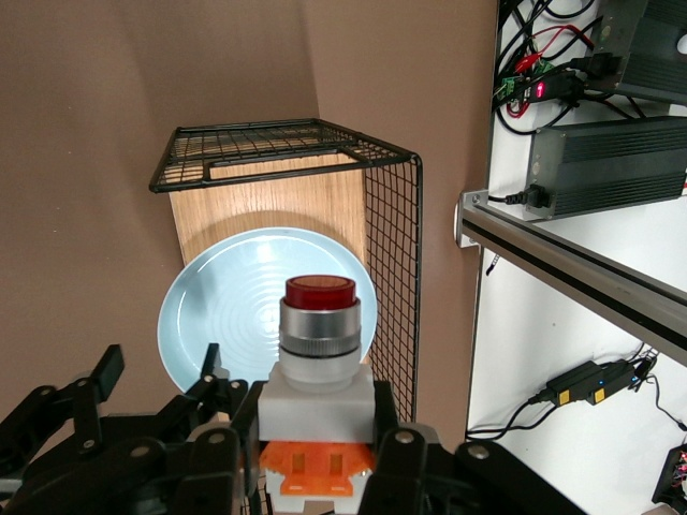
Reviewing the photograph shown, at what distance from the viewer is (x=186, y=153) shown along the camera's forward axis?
0.319 metres

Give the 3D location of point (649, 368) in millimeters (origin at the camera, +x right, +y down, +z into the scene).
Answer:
(646, 227, 879)

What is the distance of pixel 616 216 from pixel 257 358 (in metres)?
0.626

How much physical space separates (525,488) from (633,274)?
350mm

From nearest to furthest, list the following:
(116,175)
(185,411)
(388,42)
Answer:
(185,411) < (116,175) < (388,42)

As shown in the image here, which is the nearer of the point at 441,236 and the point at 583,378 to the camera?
the point at 441,236

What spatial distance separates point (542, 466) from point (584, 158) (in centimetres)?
69.0

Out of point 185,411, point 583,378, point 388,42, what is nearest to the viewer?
point 185,411

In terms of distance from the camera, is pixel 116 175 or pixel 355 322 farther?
pixel 116 175

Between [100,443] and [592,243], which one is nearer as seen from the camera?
[100,443]

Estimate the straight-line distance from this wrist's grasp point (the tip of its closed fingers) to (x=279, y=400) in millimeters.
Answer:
42

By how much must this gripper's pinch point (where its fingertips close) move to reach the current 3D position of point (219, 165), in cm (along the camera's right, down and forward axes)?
(-7.1, -12.4, 10.3)

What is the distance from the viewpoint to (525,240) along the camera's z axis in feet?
1.501

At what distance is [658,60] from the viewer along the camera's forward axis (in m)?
0.515

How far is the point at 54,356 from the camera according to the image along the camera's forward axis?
48.2 cm

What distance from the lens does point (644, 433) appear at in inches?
38.89

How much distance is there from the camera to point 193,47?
16.09 inches

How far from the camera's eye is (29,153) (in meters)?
0.400

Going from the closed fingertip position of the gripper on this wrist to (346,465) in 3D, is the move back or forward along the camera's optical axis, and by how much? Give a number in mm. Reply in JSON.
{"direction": "back", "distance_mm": 33}

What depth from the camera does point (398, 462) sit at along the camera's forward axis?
0.104 m

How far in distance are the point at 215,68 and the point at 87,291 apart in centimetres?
28.3

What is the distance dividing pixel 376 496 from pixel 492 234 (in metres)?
0.469

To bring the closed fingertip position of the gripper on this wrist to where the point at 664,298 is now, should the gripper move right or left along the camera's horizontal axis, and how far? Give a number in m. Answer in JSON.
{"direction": "right", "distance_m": 0.264}

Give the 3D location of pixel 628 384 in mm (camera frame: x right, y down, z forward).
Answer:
(571, 248, 836)

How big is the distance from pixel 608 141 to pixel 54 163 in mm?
657

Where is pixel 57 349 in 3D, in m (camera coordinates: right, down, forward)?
(-0.336, 0.101, 0.479)

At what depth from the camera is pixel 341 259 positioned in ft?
1.159
